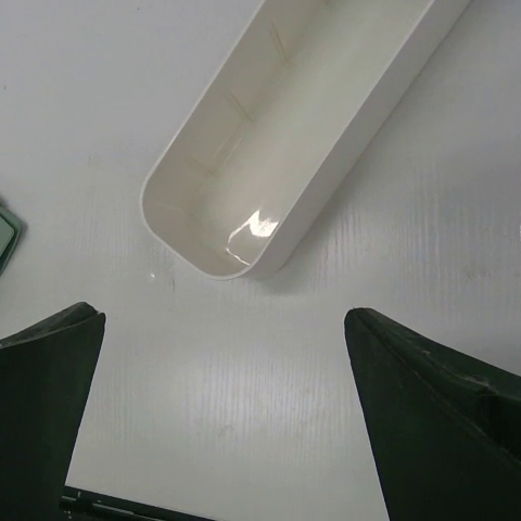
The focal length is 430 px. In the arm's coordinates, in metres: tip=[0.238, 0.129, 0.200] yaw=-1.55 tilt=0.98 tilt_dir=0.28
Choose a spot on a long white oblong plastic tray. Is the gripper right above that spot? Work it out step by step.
Long white oblong plastic tray: at (317, 71)
Spot straight below the gripper: (314, 297)
Gap right in the image ≈ 0.004 m
Gap up in the image ≈ 0.181 m
Image right, in the arm's axes = (cos(yaw), sin(yaw)) = (cos(-1.55), sin(-1.55)) = (0.021, -1.000)
Image up, in the arm's axes = (-sin(yaw), cos(yaw)) = (1.000, 0.021)
Move = gap right × image right + gap up × image up = 0.004 × (0.021, -1.000) + 0.181 × (1.000, 0.021) = (0.181, 0.000) m
Goal = tip + move = (0.238, 0.129) + (0.181, 0.000) = (0.419, 0.129) m
Distance to move = √(0.181² + 0.000²) = 0.181 m
Lined up (within 0.02 m)? 0.181 ≥ 0.02, so no
